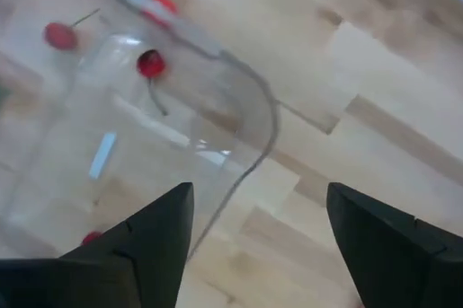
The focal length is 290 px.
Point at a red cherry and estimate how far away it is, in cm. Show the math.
Pixel: (60, 38)
Edge pixels: (61, 23), (61, 49)
Span in pixels = 49 - 23 = 26 px
True span ≈ 2.1 cm
Distance = focal length × true span / span in pixels = 290 × 2.1 / 26 = 23.4 cm
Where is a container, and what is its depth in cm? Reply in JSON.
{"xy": [83, 136], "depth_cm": 25.6}
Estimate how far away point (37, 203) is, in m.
0.265
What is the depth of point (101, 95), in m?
0.250
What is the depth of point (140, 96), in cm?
25.0
